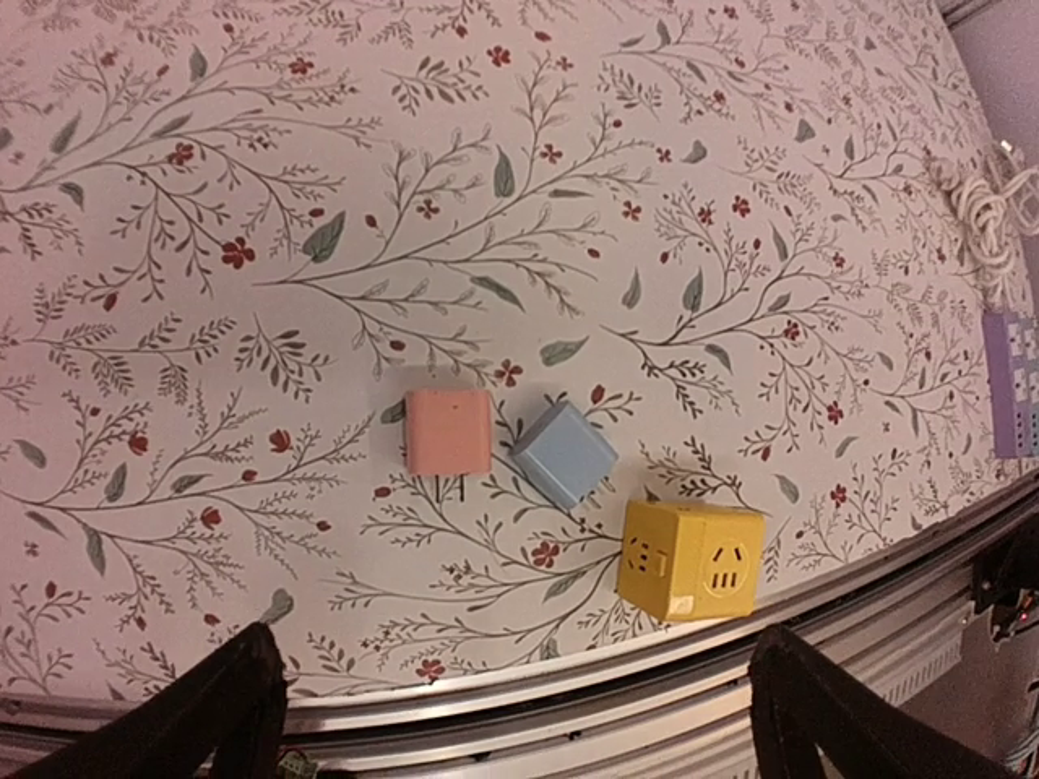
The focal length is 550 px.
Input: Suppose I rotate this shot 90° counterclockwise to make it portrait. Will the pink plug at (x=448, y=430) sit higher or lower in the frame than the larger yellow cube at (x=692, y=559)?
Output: lower
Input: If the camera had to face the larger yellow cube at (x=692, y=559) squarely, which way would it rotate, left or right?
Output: right
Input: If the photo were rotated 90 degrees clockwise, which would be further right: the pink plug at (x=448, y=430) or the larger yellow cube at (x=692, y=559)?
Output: the pink plug
